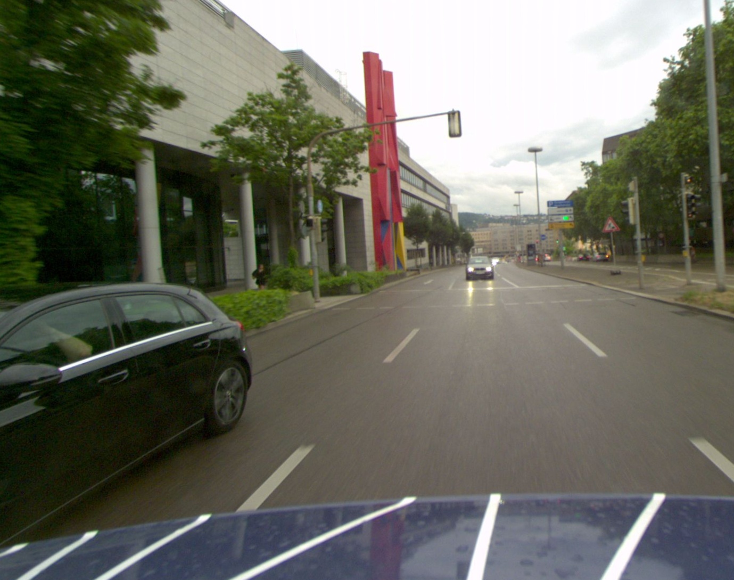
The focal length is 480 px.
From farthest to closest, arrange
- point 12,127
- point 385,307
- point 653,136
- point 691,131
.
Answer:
point 653,136
point 691,131
point 385,307
point 12,127

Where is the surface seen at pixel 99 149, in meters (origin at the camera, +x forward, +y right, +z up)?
(11.73, -5.24, 2.98)

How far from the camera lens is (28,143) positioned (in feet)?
33.6

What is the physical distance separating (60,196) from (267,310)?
4.30 meters

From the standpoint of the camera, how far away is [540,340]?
8.39m

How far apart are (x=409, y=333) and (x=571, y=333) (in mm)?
3351

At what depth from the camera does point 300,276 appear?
72.9 feet

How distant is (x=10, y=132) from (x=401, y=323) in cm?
759

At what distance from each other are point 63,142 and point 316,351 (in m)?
6.25

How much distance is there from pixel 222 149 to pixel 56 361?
2128 cm

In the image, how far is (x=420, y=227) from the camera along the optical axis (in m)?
50.2

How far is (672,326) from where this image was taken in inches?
330

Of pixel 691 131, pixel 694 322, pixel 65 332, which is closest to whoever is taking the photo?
pixel 65 332

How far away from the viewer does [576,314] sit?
11.0 meters

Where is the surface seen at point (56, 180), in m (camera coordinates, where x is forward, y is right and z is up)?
(11.26, -5.71, 2.20)

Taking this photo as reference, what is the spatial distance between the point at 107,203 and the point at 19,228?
16.0m

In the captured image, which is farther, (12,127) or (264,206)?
(264,206)

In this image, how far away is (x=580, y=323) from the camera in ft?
32.1

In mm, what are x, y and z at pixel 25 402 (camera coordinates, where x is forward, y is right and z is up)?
(3715, -1972, -663)

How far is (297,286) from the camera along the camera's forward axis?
2165 cm

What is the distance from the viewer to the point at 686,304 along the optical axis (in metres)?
10.1

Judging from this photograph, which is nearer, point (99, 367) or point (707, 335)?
point (99, 367)

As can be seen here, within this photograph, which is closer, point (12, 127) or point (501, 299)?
point (12, 127)
